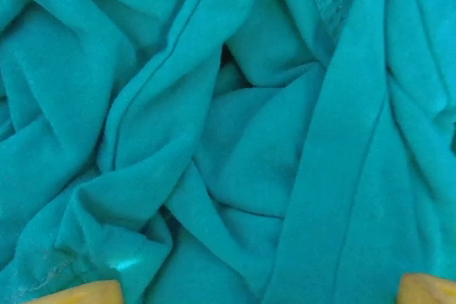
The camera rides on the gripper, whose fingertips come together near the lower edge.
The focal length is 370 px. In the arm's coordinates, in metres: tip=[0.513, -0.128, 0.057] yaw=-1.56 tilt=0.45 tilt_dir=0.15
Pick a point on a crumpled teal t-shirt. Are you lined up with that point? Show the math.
Crumpled teal t-shirt: pixel (260, 130)
Spot straight below the gripper: (260, 295)
Gap right in the image ≈ 0.001 m
Gap up in the image ≈ 0.041 m
Image right, in the arm's axes = (cos(yaw), sin(yaw)) = (cos(-1.56), sin(-1.56)) = (0.011, -1.000)
Image up, in the arm's axes = (-sin(yaw), cos(yaw)) = (1.000, 0.011)
Move = gap right × image right + gap up × image up = 0.001 × (0.011, -1.000) + 0.041 × (1.000, 0.011) = (0.041, -0.001) m
New position = tip + move = (0.513, -0.128) + (0.041, -0.001) = (0.554, -0.129) m
Length of the move = √(0.041² + (-0.001)²) = 0.041 m
Lined up (within 0.02 m)? 0.041 ≥ 0.02, so no
